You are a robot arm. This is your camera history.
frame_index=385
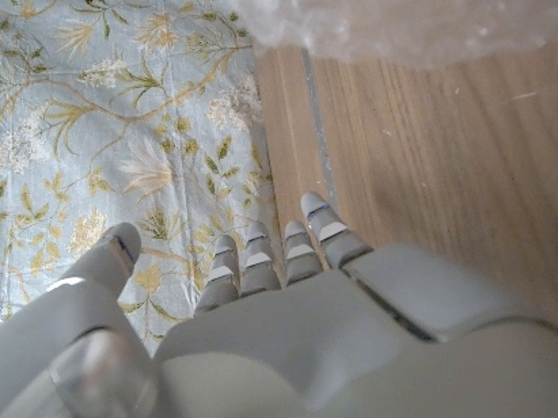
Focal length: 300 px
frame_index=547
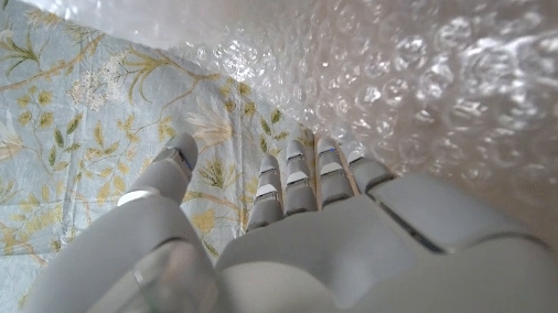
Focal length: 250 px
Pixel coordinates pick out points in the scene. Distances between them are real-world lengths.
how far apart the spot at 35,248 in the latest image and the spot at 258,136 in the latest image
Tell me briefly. ~456 mm
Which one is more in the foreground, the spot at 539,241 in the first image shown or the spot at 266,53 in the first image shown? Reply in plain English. Looks like the spot at 539,241 in the first image shown.
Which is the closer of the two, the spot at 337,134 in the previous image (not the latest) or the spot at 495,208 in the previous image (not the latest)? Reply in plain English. Closer: the spot at 495,208 in the previous image (not the latest)
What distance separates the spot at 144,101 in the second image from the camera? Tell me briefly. It's 497 mm away.
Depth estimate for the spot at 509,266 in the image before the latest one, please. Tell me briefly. 141 mm or so.
